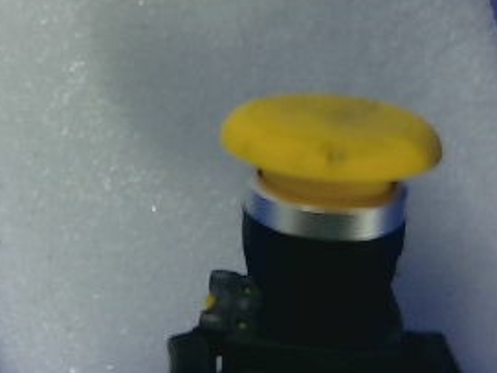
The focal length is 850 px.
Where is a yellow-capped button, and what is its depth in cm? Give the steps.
Pixel: (340, 151)
Edge pixels: (228, 149), (441, 149)
Apparent size = 441 - 228 = 213 px
True size ≈ 4.0 cm
Distance from the camera = focal length × true size / apparent size = 850 × 4.0 / 213 = 16.0 cm
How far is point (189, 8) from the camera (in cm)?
20.8
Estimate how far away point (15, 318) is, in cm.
22.2
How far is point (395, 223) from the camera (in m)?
0.153
